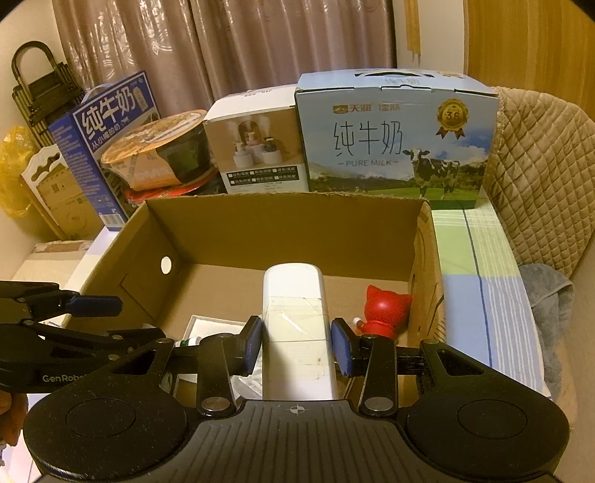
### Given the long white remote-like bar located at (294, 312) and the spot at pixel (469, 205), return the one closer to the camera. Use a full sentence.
Comparing how far the long white remote-like bar located at (294, 312) and the spot at pixel (469, 205) are from the camera, the nearer is the long white remote-like bar located at (294, 312).

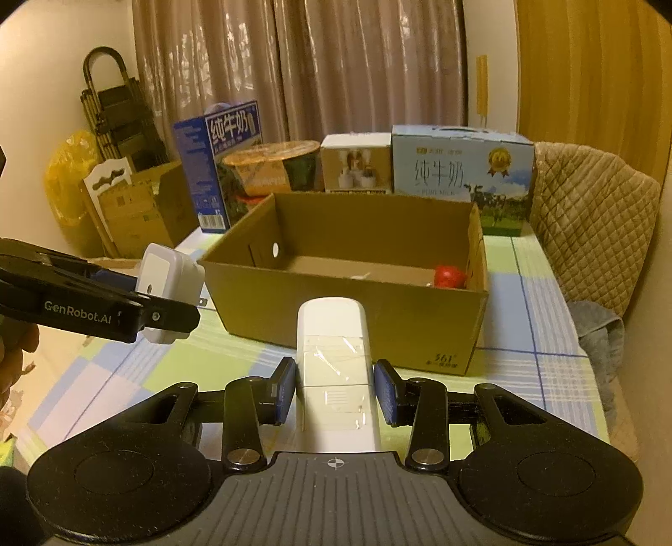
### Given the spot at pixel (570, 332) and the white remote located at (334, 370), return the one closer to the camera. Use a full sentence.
Comparing how far the spot at pixel (570, 332) and the white remote located at (334, 370) are from the camera, the nearer is the white remote located at (334, 370).

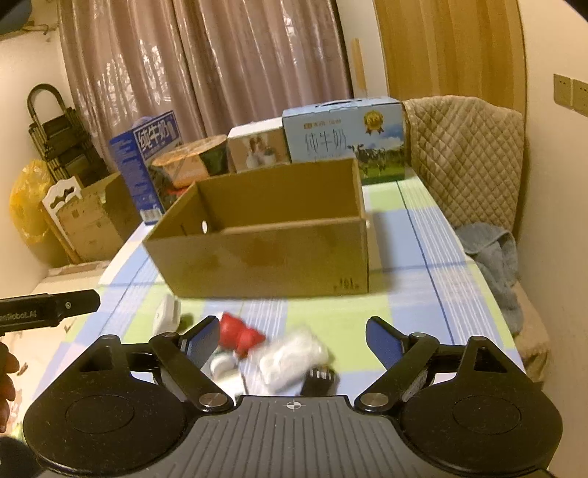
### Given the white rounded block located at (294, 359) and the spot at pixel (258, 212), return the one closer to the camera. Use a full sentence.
Comparing how far the white rounded block located at (294, 359) and the spot at pixel (258, 212) are from the camera, the nearer is the white rounded block located at (294, 359).

